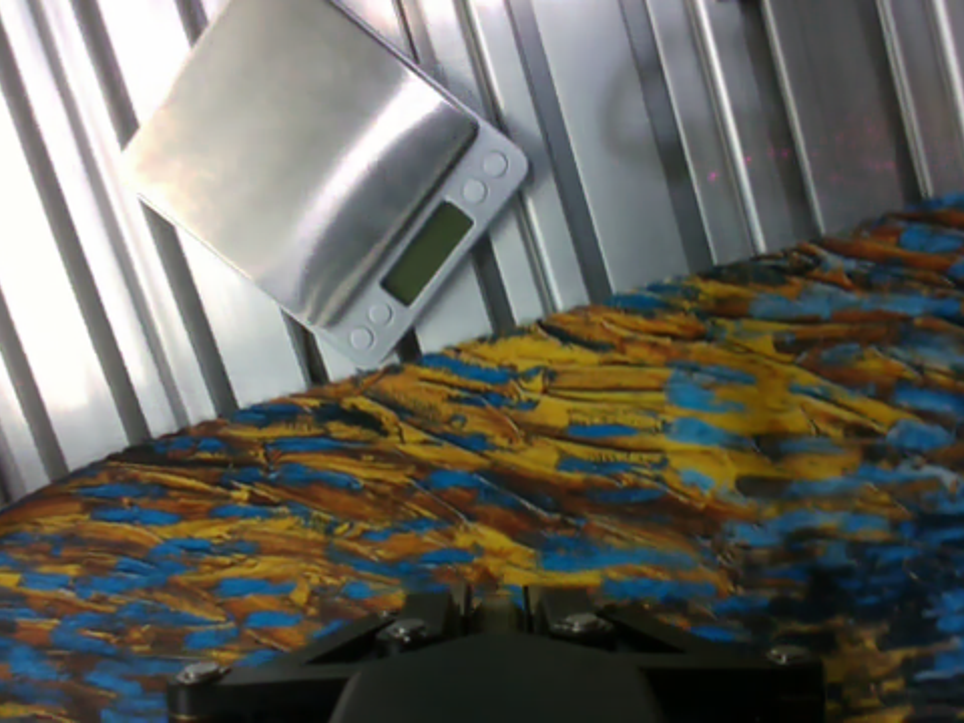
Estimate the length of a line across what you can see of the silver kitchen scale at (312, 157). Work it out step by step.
Physical size ≈ 12.0 cm
Edges: (188, 62), (453, 268)
Size in pixels = √((453 - 188)² + (268 - 62)²) = 336 px
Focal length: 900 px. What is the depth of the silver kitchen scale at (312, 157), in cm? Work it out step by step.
Distance from the camera = focal length · physical size / size in pixels = 900 · 12.0 / 336 = 32.1 cm
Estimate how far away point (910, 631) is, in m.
0.361
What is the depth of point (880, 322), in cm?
34.0
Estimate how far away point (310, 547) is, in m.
0.375
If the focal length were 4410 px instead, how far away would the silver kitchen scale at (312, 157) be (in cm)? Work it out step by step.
Distance from the camera = focal length · physical size / size in pixels = 4410 · 12.0 / 336 = 157.5 cm
